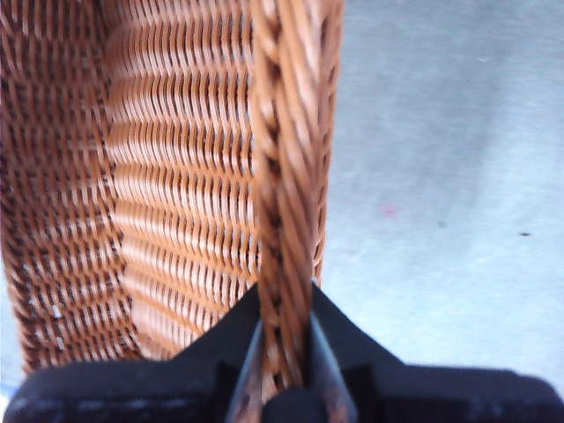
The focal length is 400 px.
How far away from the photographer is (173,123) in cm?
20.1

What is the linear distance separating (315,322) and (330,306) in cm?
1.1

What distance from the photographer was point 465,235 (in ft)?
0.93

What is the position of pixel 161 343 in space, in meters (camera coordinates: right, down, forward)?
(-0.073, 0.076, 0.228)

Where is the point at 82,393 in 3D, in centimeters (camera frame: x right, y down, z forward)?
(-2.8, 2.5, 5.4)

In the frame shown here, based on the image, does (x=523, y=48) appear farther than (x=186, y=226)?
Yes

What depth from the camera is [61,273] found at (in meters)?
0.23

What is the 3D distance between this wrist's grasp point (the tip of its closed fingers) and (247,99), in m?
0.09

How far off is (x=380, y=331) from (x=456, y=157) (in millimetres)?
145

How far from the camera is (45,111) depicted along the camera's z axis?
221mm

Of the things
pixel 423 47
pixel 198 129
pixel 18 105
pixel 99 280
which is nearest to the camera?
pixel 198 129

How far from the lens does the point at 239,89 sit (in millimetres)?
173

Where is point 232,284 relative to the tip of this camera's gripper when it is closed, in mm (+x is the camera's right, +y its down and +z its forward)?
(-27, 9, 54)

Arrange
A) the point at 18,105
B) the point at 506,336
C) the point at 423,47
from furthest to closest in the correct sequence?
the point at 506,336 > the point at 423,47 > the point at 18,105

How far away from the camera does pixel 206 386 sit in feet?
0.18

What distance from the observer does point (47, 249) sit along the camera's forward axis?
0.22 m

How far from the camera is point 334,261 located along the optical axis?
12.31 inches

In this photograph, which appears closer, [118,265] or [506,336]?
[118,265]

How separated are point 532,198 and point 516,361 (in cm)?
12.1

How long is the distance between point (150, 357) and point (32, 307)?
7.0 cm

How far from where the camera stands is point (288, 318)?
0.10 meters

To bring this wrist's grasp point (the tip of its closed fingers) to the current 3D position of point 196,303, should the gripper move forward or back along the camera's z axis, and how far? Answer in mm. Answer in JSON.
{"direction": "forward", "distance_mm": 70}

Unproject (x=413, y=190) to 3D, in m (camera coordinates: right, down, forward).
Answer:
(0.090, -0.014, 0.288)

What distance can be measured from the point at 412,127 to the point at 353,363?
9.10 inches

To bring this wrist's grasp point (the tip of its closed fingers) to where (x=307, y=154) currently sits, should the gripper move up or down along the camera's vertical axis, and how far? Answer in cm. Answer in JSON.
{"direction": "up", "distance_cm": 3.9}

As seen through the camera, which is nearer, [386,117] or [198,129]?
[198,129]

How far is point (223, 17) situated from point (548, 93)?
212mm
